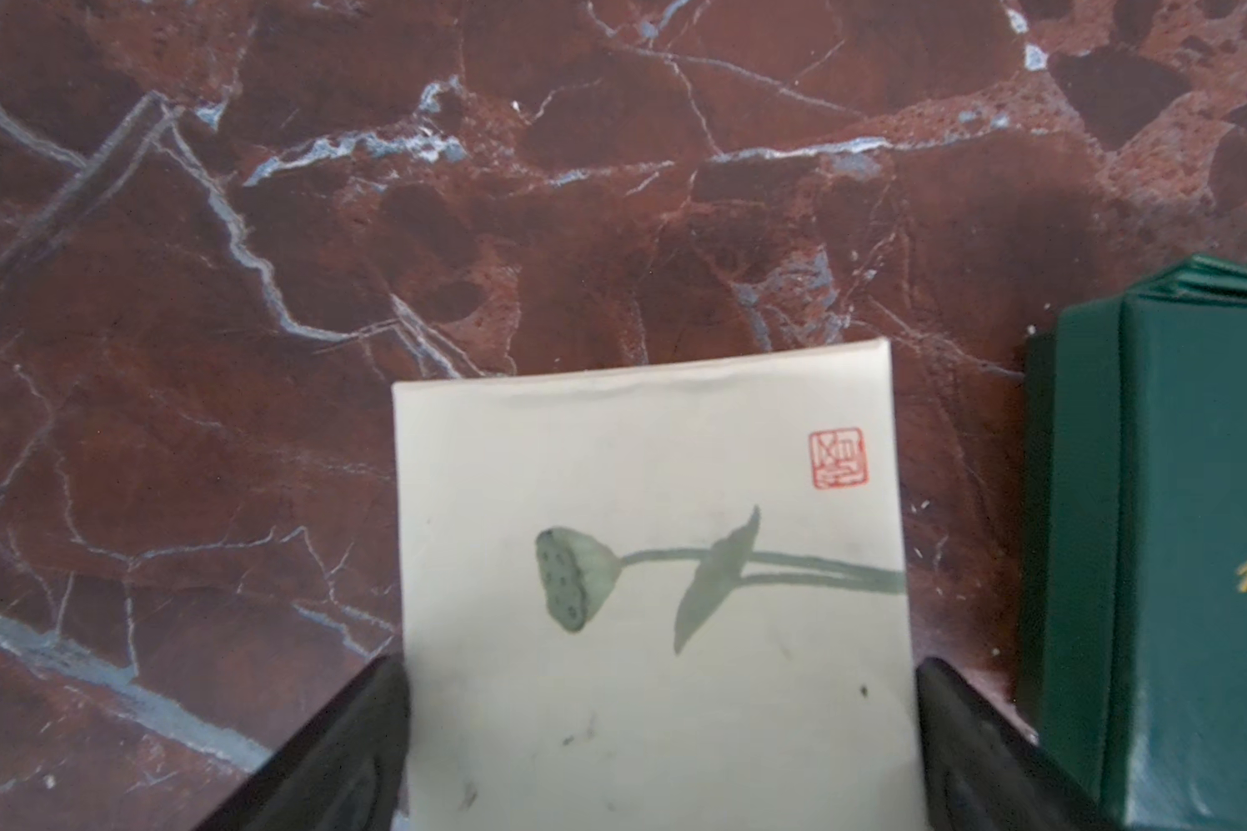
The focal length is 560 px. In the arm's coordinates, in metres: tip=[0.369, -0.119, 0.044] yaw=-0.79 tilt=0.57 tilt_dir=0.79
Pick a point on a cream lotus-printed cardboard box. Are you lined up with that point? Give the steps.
Cream lotus-printed cardboard box: at (650, 540)
Where the gripper would land: (666, 691)
Offset right in the image ~ -0.002 m
Offset up in the image ~ 0.025 m
Image right, in the arm's axes = (cos(yaw), sin(yaw)) = (cos(-0.79), sin(-0.79)) = (0.704, -0.710)
Image up, in the arm's axes = (-sin(yaw), cos(yaw)) = (0.710, 0.704)
Move = offset right * image right + offset up * image up = -0.002 * (0.704, -0.710) + 0.025 * (0.710, 0.704) = (0.016, 0.019) m
Goal = tip + move = (0.369, -0.119) + (0.016, 0.019) = (0.385, -0.100) m
Length of the move = sqrt(0.016**2 + 0.019**2) = 0.025 m
Lined up (within 0.02 m)? 0.025 >= 0.02, so no
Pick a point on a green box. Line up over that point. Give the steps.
Green box: at (1245, 693)
Where the gripper would land: (666, 691)
Offset right in the image ~ 0.096 m
Offset up in the image ~ 0.000 m
Image right, in the arm's axes = (cos(yaw), sin(yaw)) = (cos(-0.79), sin(-0.79)) = (0.704, -0.710)
Image up, in the arm's axes = (-sin(yaw), cos(yaw)) = (0.710, 0.704)
Move = offset right * image right + offset up * image up = 0.096 * (0.704, -0.710) + 0.000 * (0.710, 0.704) = (0.068, -0.068) m
Goal = tip + move = (0.369, -0.119) + (0.068, -0.068) = (0.437, -0.187) m
Length of the move = sqrt(0.068**2 + (-0.068)**2) = 0.096 m
Lined up before the move (within 0.02 m)? 0.096 >= 0.02, so no
